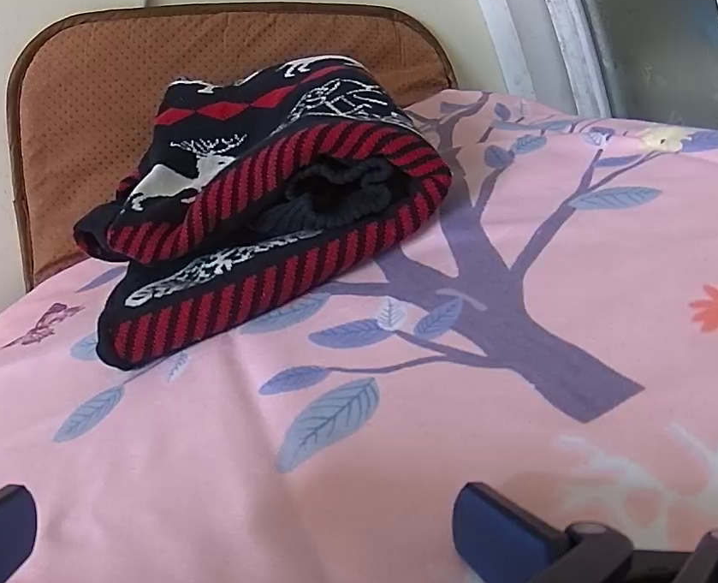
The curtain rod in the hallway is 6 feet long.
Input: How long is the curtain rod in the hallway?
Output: The curtain rod in the hallway is 6 feet long.
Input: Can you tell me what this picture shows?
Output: A folded knit garment in black, red and white lies on a pink cloth printed with a tree and leaves, with a brown padded panel behind it and dark gripper parts at the bottom edge.
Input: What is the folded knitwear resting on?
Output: It is resting on the pink printed cloth.
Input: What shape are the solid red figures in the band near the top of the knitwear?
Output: They are diamond-shaped.
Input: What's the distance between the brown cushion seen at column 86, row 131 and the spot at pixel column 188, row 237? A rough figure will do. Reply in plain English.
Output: It's about 214mm.
